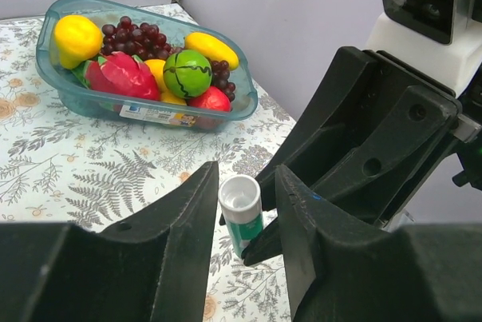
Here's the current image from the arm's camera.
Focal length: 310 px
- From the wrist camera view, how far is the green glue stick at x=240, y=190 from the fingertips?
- 10 mm
